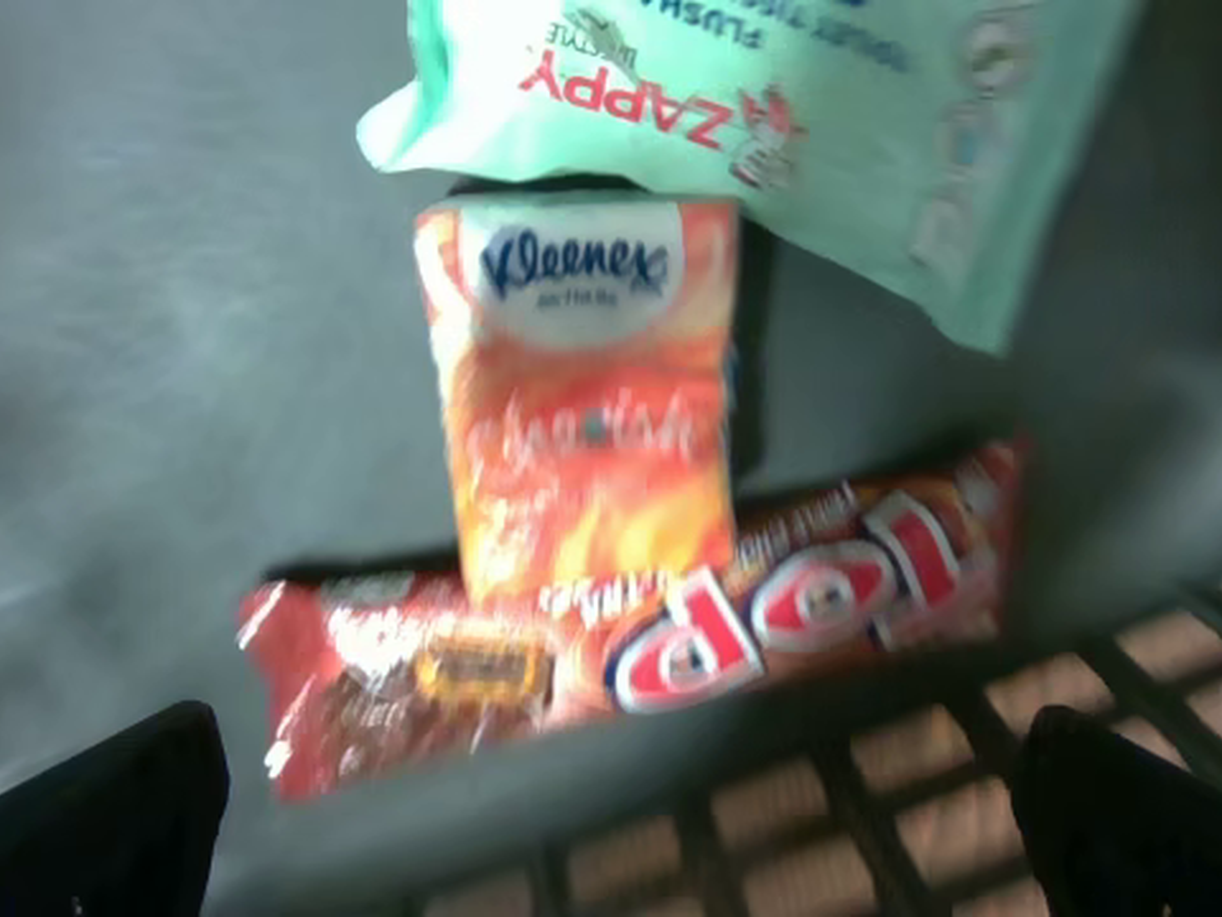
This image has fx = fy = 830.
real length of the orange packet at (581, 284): 7 centimeters
